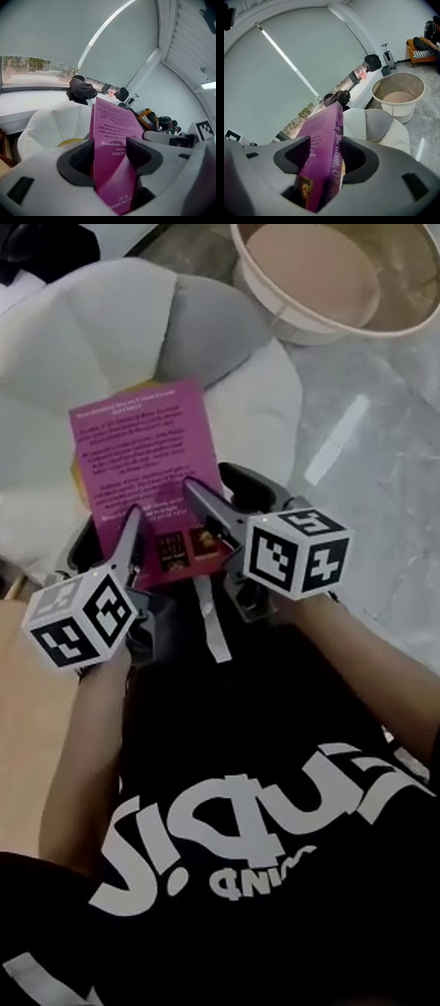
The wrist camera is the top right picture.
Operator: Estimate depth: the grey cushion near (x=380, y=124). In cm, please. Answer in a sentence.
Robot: I'd say 47.8 cm.
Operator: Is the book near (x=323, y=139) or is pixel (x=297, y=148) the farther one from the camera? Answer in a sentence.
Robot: It would be the book near (x=323, y=139).
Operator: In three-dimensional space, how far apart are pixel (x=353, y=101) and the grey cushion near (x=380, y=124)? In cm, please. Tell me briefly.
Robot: Around 49.1 cm, point to point.
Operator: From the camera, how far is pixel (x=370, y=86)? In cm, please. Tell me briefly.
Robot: Maybe 103.6 cm.
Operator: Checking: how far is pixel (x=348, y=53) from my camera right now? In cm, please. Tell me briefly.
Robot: Somewhere near 98.5 cm.
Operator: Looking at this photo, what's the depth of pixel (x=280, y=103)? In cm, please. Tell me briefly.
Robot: Estimated at 63.3 cm.
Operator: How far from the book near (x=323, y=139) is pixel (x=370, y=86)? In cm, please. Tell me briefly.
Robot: Best guess: 123.9 cm.
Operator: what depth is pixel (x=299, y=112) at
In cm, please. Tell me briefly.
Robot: About 76.1 cm.
